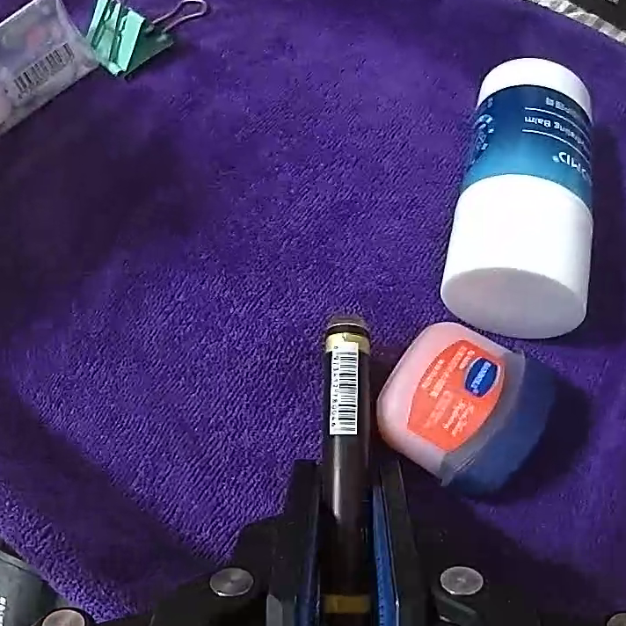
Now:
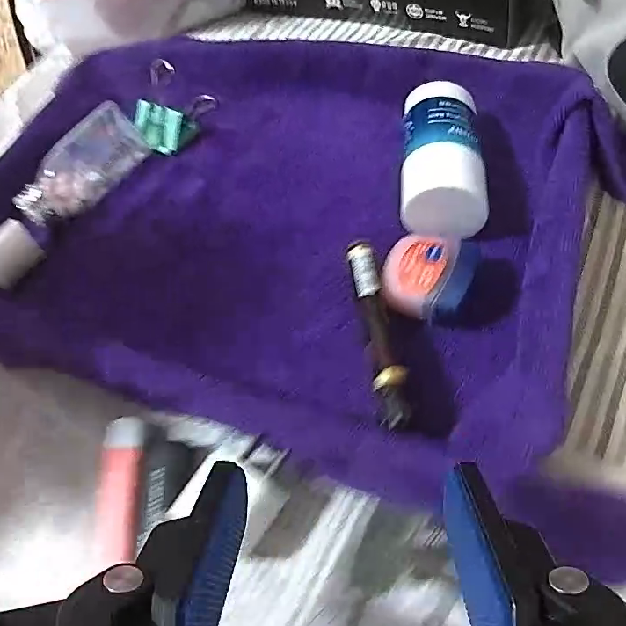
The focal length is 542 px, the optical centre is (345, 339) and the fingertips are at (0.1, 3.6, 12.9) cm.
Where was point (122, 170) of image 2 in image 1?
[53, 88]
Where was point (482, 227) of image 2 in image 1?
[567, 331]
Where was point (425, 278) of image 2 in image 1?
[457, 422]
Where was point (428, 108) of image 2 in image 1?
[526, 104]
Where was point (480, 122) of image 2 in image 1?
[595, 145]
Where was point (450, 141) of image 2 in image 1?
[552, 181]
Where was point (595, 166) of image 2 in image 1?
out of view
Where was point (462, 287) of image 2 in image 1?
[520, 449]
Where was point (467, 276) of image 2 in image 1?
[531, 430]
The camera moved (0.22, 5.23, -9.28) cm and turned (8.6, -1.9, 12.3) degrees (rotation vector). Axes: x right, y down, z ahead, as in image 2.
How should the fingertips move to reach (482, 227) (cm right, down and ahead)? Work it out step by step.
Match in image 1: (567, 331)
Lens distortion: large, but it mostly cancels out here
With the camera's turn undone = (567, 331) rotated by (-8.6, 1.9, -12.3) degrees = (591, 362)
Parallax in y = 362 − 227 = 135 px
Pixels from centre = 362 − 339 = 23 px
Depth = (focal length × move down − pixels from centre × move ahead) ÷ parallax = (542 × 5.23 − 23 × (-9.28)) ÷ 135 = (2834.66 − (-213.44)) ÷ 135 = 3048.1 ÷ 135 = 22.6 cm
Right of the camera ≈ 5.9 cm
Down from the camera ≈ -4.8 cm
Offset = (right, down, depth) − fingertips = (5.9, -4.8, 22.6) − (0.1, 3.6, 12.9) = (5.8, -8.4, 9.7) cm
Would closing now pinch that exact spot? no
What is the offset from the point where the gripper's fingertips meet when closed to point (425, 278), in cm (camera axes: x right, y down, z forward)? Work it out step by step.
Match in image 1: (457, 422)
Lens distortion: small
With the camera's turn undone = (457, 422) rotated by (-8.6, 1.9, -12.3) degrees = (504, 479)
Parallax in y = 479 − 278 = 201 px
Pixels from centre = 479 − 339 = 140 px
Depth = (focal length × move down − pixels from centre × move ahead) ÷ parallax = (542 × 5.23 − 140 × (-9.28)) ÷ 201 = (2834.66 − (-1299.2)) ÷ 201 = 4133.86 ÷ 201 = 20.6 cm
Right of the camera = (x − centre x) × depth ÷ focal length = (425 − 345) × 20.6 ÷ 542 = 3.0 cm
Down from the camera = (y − centre y) × depth ÷ focal length = (278 − 339) × 20.6 ÷ 542 = -2.3 cm
Offset = (right, down, depth) − fingertips = (3.0, -2.3, 20.6) − (0.1, 3.6, 12.9) = (2.9, -5.9, 7.7) cm
Would closing now pinch that exact spot? no
